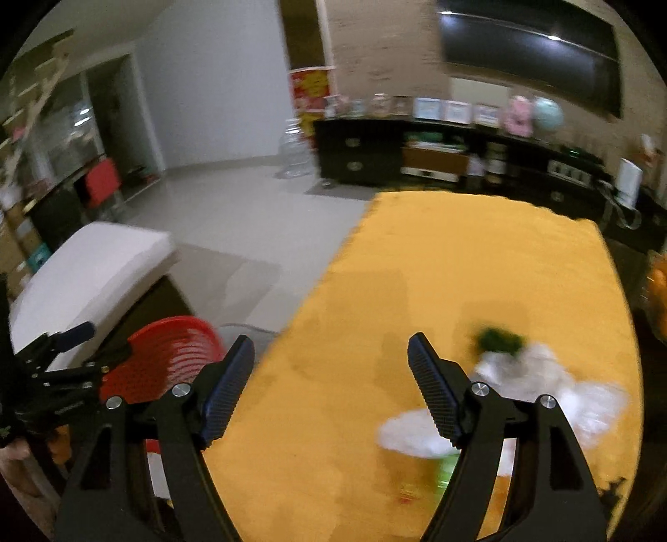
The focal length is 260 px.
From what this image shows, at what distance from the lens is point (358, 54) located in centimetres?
120.8

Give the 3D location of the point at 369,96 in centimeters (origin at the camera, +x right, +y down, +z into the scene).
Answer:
(23.1, -108.6, 128.7)

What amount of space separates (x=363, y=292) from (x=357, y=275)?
0.033 m

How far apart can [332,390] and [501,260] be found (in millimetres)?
316

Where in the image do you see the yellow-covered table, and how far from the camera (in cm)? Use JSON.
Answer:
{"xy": [458, 259], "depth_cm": 35.4}

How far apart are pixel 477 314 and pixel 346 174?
1.287 metres

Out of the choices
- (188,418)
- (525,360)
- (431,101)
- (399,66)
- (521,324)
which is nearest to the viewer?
(188,418)

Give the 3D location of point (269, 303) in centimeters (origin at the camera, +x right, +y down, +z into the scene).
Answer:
(-21.9, 10.0, 88.4)

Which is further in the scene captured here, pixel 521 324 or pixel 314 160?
pixel 314 160

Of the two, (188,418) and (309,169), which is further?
(309,169)

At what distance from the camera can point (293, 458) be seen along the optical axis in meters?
0.185

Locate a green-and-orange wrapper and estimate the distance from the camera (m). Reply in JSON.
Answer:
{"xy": [448, 469], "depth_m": 0.131}

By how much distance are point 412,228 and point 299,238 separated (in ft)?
2.616

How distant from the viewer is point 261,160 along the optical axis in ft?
7.035

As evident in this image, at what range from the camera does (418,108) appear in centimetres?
104.8

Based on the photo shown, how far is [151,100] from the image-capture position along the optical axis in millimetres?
2099

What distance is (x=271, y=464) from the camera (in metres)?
0.180

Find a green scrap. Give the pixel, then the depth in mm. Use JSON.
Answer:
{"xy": [498, 339], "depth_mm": 217}

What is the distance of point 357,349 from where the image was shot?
0.267 m

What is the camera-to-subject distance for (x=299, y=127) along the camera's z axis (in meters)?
1.636
